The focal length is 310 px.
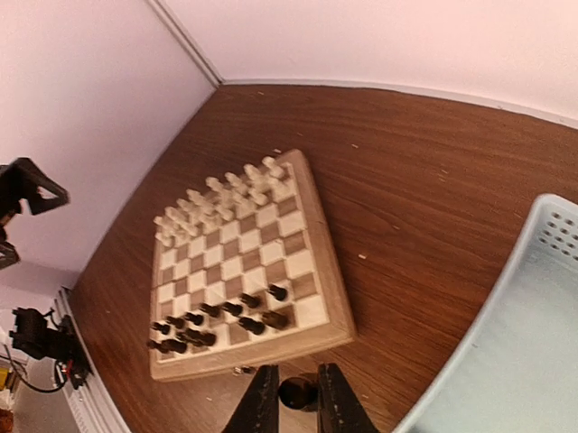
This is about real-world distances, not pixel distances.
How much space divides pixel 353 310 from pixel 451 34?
15.77 inches

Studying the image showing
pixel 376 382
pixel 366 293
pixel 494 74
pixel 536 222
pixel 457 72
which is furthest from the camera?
pixel 457 72

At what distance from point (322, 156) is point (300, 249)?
0.169 metres

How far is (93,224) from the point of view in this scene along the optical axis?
64.8 centimetres

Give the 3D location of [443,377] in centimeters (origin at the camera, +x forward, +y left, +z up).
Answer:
(18.2, -10.9, -11.9)

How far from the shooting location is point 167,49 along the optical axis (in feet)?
2.235

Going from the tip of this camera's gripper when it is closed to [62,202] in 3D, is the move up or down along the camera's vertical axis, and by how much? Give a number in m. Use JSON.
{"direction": "up", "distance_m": 0.067}

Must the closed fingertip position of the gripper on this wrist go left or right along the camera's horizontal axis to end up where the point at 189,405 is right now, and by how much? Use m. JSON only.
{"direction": "left", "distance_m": 0.141}

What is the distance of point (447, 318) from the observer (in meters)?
0.274

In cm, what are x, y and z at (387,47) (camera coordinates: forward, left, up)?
(44.0, -15.6, 27.6)

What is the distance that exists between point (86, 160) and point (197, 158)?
0.951 ft

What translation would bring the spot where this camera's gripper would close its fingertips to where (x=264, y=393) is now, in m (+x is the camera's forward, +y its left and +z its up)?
(-0.020, 0.009, 0.006)

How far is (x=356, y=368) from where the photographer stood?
0.947 feet

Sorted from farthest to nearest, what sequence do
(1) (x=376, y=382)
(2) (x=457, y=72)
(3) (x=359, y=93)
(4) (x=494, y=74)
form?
1. (3) (x=359, y=93)
2. (2) (x=457, y=72)
3. (4) (x=494, y=74)
4. (1) (x=376, y=382)

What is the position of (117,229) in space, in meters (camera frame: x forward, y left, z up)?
(0.636, 0.410, -0.036)

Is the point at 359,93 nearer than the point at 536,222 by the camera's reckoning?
No

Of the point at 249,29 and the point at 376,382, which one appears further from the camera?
the point at 249,29

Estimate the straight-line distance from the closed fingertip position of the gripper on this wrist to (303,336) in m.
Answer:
0.228

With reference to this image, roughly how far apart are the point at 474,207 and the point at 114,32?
0.816 metres

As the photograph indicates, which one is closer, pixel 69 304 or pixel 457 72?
pixel 457 72

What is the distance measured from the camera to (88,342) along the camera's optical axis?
0.491 m

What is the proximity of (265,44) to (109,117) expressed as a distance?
40.9 cm

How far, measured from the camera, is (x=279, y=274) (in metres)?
0.359

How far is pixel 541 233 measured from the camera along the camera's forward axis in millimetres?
235

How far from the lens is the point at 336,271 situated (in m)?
0.336

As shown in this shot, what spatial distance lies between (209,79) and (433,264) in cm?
76.3

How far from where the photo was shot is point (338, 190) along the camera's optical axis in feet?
1.372
